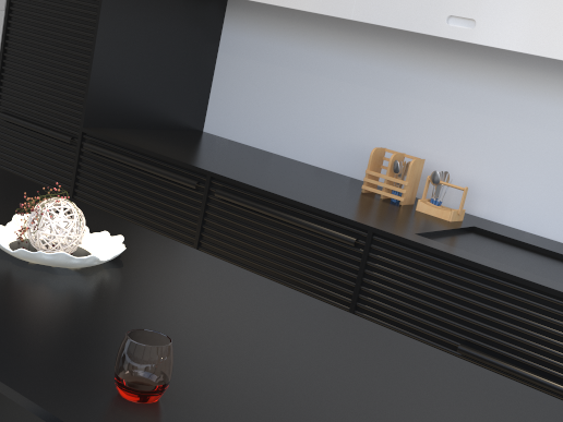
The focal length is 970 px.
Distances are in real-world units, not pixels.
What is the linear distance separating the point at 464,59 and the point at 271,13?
1013 mm

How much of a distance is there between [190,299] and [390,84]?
2314 millimetres

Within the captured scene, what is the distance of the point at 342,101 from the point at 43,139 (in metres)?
1.37

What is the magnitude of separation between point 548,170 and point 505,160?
0.57 ft

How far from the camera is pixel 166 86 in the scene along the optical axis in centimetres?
457

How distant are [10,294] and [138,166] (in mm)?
2106

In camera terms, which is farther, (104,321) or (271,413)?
(104,321)

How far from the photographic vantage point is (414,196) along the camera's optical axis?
3.99 m

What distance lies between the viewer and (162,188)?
396cm

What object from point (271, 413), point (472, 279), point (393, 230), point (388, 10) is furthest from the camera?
point (388, 10)

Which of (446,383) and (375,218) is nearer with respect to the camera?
(446,383)

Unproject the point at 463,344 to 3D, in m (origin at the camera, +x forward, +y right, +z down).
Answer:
(3.21, 0.59, 0.44)

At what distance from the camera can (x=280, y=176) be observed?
4.02 meters

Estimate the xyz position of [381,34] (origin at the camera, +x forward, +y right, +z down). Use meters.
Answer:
(4.26, 0.42, -0.76)

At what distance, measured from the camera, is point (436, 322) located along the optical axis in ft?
10.7

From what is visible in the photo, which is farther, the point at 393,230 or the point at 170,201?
the point at 170,201

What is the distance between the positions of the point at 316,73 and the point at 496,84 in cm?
86

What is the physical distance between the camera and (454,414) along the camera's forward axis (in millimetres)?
1820

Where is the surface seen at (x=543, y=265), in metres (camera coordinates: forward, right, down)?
(3.43, 0.90, 0.19)

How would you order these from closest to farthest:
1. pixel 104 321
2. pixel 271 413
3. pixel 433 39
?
pixel 271 413, pixel 104 321, pixel 433 39

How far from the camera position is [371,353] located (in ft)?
6.76

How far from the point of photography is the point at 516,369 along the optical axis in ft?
10.1

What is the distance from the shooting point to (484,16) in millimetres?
3624
